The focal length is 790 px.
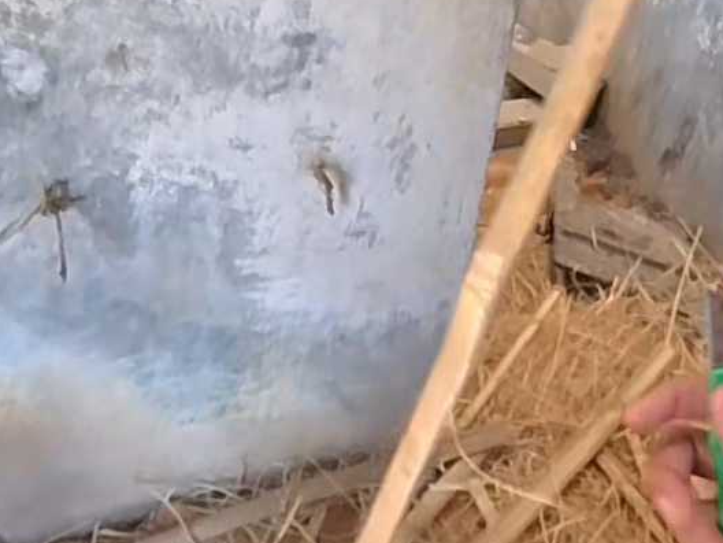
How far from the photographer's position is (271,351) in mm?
937

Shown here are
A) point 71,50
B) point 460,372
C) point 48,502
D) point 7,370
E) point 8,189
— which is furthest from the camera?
point 48,502

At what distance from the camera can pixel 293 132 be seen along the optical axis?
2.404ft

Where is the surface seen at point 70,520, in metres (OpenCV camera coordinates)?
(-0.358, 0.301, 1.044)

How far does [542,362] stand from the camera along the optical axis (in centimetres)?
120.1

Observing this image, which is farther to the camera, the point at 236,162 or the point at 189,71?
the point at 236,162

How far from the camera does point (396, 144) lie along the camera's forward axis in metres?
0.778

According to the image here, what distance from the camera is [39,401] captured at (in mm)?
900

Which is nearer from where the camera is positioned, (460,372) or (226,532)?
(460,372)

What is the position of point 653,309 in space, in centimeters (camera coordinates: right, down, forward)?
(48.3, 5.8, 129.4)

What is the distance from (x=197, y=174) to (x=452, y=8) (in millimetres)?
281

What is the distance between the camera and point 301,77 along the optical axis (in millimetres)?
691

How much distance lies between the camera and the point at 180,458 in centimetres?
103.5

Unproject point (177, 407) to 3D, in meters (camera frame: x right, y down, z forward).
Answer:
(-0.214, 0.154, 0.963)

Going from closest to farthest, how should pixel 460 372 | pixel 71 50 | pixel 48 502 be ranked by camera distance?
pixel 460 372
pixel 71 50
pixel 48 502

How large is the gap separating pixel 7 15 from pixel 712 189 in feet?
4.193

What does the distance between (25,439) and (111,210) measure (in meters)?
0.347

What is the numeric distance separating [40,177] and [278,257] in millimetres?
249

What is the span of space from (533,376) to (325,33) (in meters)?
0.693

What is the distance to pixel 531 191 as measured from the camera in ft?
1.020

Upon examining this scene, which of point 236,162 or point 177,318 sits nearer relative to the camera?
point 236,162

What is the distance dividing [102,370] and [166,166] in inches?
11.05

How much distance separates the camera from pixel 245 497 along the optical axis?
3.503 feet
